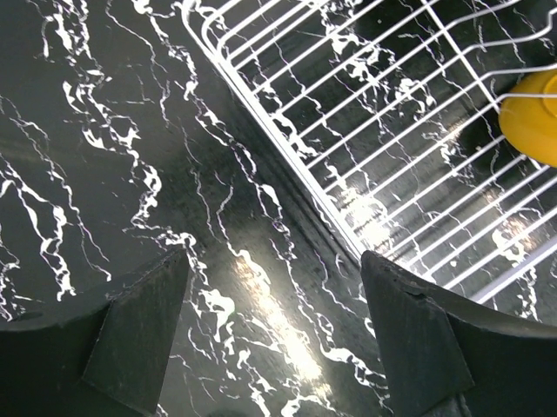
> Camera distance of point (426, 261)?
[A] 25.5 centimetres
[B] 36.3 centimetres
[B] 36.3 centimetres
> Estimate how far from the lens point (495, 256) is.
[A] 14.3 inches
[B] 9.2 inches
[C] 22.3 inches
[A] 14.3 inches
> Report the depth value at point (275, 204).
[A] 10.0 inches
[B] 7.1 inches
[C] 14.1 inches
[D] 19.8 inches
[C] 14.1 inches
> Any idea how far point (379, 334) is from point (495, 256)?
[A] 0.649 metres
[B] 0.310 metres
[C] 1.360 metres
[B] 0.310 metres
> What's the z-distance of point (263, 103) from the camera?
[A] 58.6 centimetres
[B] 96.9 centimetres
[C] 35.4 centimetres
[C] 35.4 centimetres
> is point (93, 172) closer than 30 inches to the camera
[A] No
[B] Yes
[B] Yes
